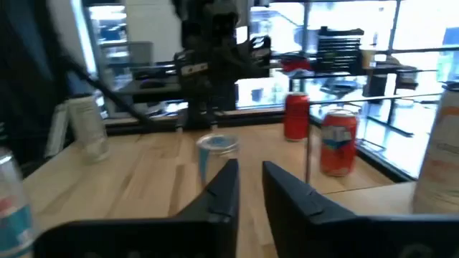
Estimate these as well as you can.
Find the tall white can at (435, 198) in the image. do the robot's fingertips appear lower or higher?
higher
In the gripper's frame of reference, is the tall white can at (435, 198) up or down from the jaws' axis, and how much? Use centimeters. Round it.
11 cm down
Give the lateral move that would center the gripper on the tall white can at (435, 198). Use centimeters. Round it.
21 cm right
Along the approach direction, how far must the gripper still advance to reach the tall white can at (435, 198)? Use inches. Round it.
approximately 5 in
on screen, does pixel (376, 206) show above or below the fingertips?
below
